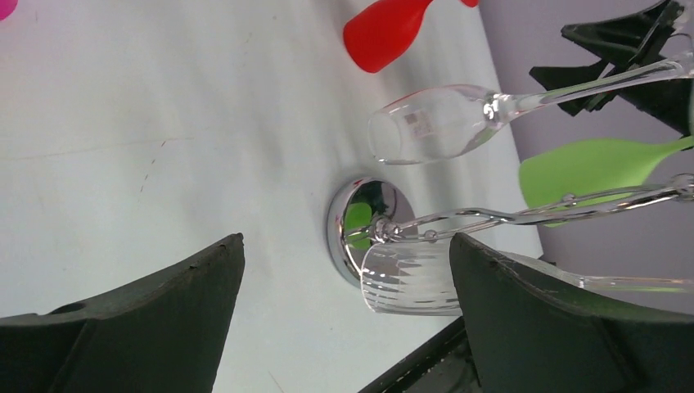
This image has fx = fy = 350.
**Question:** The spot at pixel 615,201 and the spot at pixel 273,39: how much farther off is the second one? [millimetres] A rough figure will do.
**Answer:** 169mm.

**Question:** Tell me which of the spot at pixel 341,344 and the spot at pixel 176,115 sits nearer to the lens.
**Answer:** The spot at pixel 176,115.

**Question:** Which one is closer up, the spot at pixel 385,216 or the spot at pixel 422,169?
**Answer:** The spot at pixel 385,216.

**Question:** how far away is the spot at pixel 372,93 from the camera in this shot
[millimetres] A rough figure will do.
**Answer:** 513mm.

**Question:** Estimate the real-world distance between the spot at pixel 273,39 and the spot at pixel 341,344. [millimetres] A rough figure will do.
**Answer:** 364mm.

